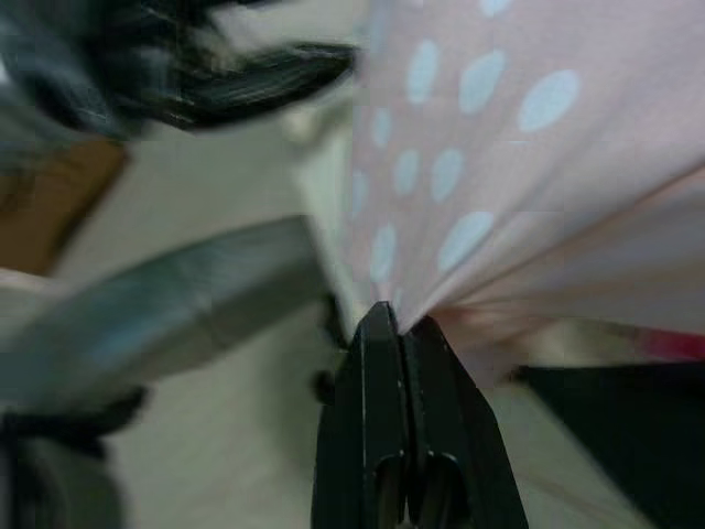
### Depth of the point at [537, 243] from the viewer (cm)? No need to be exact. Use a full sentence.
From the look of it, the point at [537, 243] is 8 centimeters from the camera.

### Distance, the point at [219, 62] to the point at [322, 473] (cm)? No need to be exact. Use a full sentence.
From the point at [219, 62] to the point at [322, 473] it is 15 centimeters.

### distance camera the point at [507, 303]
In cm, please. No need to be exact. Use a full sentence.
From the lens, the point at [507, 303] is about 9 centimeters away.

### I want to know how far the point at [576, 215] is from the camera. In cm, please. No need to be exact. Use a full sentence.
The estimated depth of the point at [576, 215] from the camera is 8 centimeters.

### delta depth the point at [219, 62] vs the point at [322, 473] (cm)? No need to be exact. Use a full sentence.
Compared with the point at [322, 473], the point at [219, 62] is farther from the lens by 9 centimeters.

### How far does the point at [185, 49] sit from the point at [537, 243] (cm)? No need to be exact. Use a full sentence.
The segment joining the point at [537, 243] and the point at [185, 49] has a length of 14 centimeters.

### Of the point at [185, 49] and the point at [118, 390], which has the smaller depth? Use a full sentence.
Of the point at [185, 49] and the point at [118, 390], the camera is closer to the point at [185, 49].

